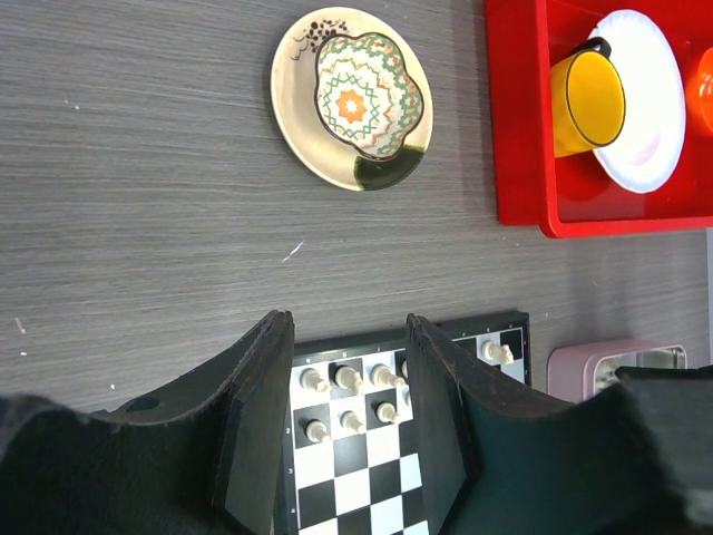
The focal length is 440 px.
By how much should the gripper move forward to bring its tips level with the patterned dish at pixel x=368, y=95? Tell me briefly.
270 mm along the approach axis.
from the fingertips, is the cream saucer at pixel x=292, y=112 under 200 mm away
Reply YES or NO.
NO
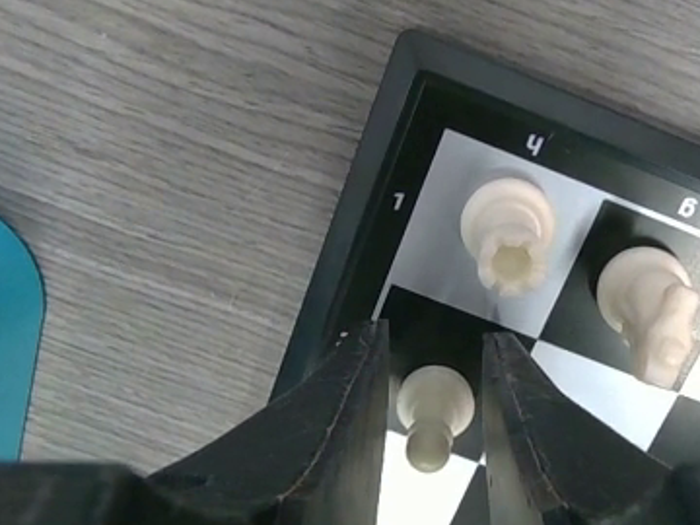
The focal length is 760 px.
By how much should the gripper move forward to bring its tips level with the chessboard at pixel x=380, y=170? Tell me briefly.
23 mm along the approach axis.
